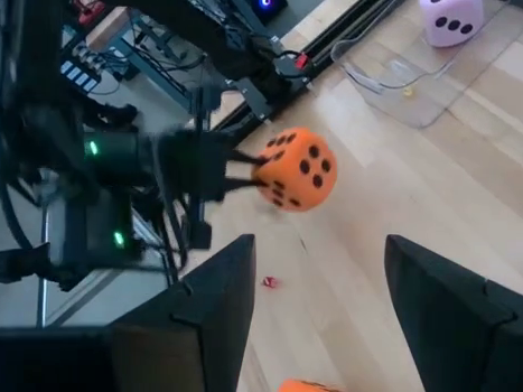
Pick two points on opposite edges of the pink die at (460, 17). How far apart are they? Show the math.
Real size ~ 8.6 cm
Edges: (423, 17), (483, 17)
Size in the image = 483 - 423 = 60 px
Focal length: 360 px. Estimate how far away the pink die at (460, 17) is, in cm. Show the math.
Depth = focal length * real size / size in the image = 360 * 8.6 / 60 = 51.6 cm
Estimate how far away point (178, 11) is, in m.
0.505
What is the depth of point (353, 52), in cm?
68.8
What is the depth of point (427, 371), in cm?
8.2
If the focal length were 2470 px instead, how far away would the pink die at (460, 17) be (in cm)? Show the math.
Depth = focal length * real size / size in the image = 2470 * 8.6 / 60 = 354.0 cm
